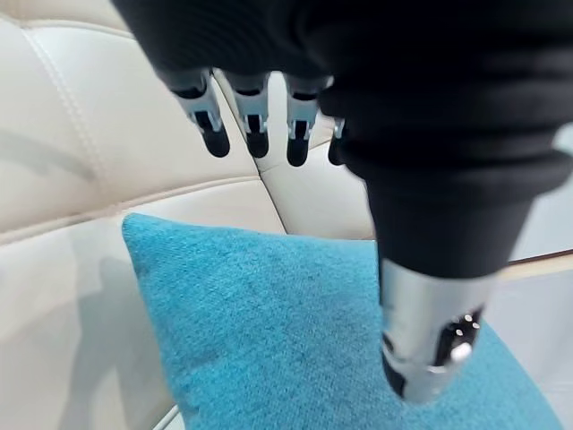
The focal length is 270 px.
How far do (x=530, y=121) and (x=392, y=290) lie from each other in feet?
0.142

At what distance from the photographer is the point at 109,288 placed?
20.4 cm

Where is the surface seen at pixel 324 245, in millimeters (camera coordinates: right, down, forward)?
(22, 16, 194)

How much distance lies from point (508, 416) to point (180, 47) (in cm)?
19.3

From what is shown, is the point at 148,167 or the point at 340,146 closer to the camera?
the point at 340,146

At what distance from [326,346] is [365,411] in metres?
0.034

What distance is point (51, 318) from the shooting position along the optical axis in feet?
0.562

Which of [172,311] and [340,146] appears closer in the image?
[340,146]

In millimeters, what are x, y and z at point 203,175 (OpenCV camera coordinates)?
(-113, -60, 336)

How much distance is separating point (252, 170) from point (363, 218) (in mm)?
203

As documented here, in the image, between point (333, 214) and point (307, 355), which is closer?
point (307, 355)

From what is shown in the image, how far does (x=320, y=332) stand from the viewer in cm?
14.9

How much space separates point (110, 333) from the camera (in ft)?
0.637

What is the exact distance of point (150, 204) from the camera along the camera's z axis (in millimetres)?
263

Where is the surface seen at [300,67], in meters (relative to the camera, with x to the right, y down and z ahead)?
(0.002, -0.038, 0.065)

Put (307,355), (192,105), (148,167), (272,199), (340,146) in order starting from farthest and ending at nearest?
(272,199) > (148,167) > (307,355) > (192,105) > (340,146)

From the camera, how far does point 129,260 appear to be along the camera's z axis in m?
0.224

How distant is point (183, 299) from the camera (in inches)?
6.62

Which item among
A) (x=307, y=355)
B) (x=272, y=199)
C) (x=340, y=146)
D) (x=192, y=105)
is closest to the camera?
(x=340, y=146)

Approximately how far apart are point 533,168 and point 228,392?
0.498 feet

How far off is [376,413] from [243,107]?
0.495ft

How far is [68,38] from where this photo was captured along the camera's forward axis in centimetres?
24.7

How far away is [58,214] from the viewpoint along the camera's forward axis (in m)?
0.196
